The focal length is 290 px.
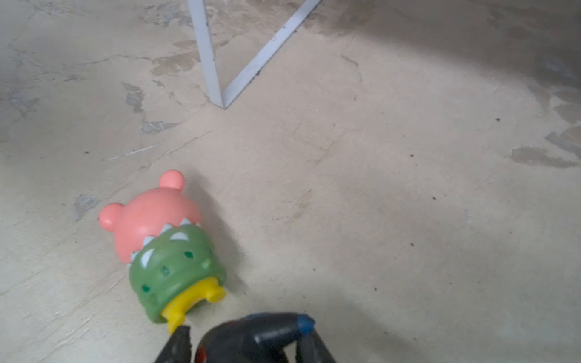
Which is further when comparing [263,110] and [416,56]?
[416,56]

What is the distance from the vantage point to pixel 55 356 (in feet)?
0.406

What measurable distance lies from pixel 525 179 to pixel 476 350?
0.101m

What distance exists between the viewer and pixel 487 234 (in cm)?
17.1

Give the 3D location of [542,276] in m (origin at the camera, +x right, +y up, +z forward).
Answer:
(0.119, -0.043, 0.161)

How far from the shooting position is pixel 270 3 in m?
0.292

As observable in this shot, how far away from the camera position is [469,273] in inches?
6.26

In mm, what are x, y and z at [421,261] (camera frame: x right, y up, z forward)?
(65, -38, 161)

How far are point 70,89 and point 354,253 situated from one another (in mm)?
255

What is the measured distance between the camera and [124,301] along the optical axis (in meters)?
0.139

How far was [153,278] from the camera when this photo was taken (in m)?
0.109

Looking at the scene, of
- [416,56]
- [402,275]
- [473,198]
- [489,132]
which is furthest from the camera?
[416,56]

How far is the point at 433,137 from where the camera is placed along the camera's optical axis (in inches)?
8.07

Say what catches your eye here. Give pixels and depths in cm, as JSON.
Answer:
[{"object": "pink-and-green toy", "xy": [167, 247], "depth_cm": 11.4}]

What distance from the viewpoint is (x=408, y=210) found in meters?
0.176

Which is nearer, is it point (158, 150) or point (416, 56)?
point (158, 150)

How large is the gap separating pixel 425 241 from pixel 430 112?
9.3 centimetres

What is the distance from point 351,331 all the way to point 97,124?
21.5cm
